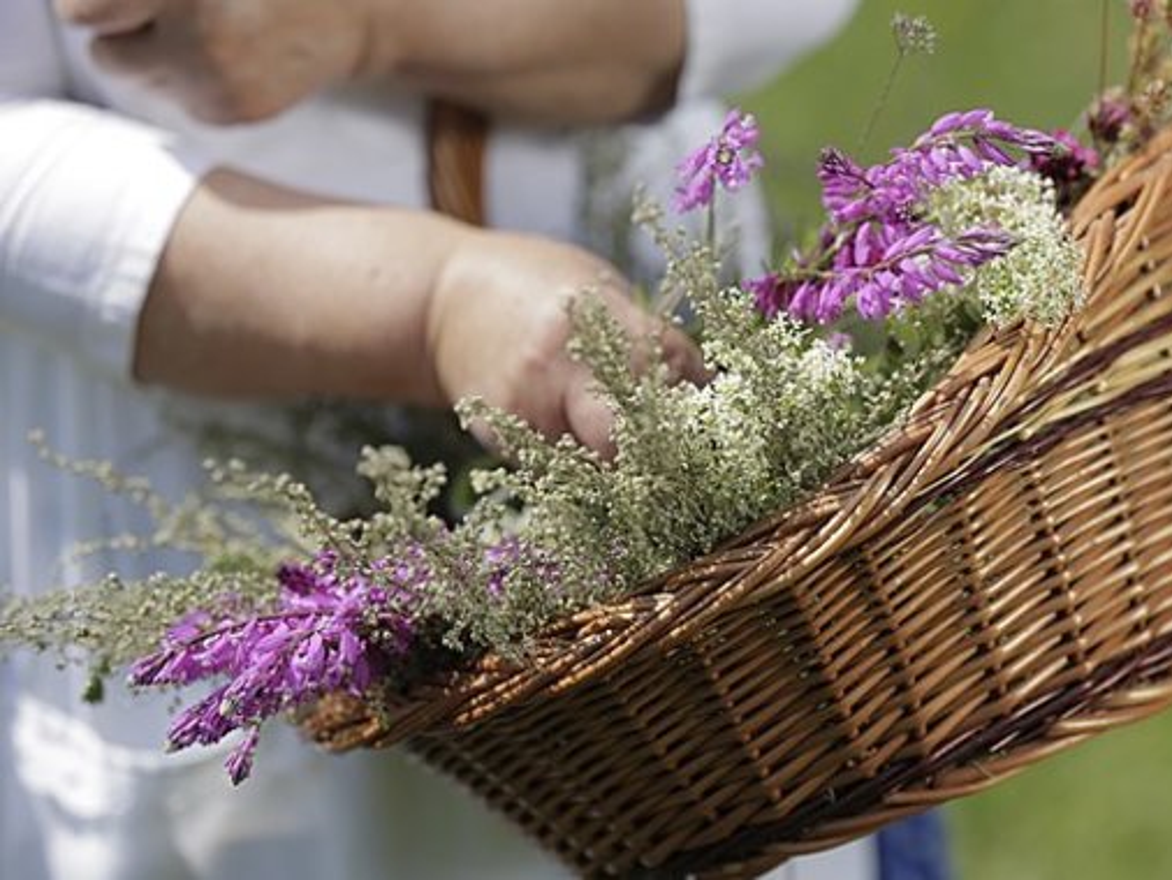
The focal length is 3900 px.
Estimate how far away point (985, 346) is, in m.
1.293
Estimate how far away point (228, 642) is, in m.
1.290
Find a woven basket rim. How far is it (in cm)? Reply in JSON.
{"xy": [925, 418], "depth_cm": 127.1}
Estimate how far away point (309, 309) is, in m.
1.422
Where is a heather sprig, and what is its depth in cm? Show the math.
Pixel: (904, 225)
Edges: (760, 309), (1066, 133)
Size in pixels = sqrt((1066 - 760)^2 + (309 - 133)^2) = 353 px
Real size: about 11.7 cm
Depth = focal length * real size / size in pixels = 3900 * 11.7 / 353 = 129.3 cm
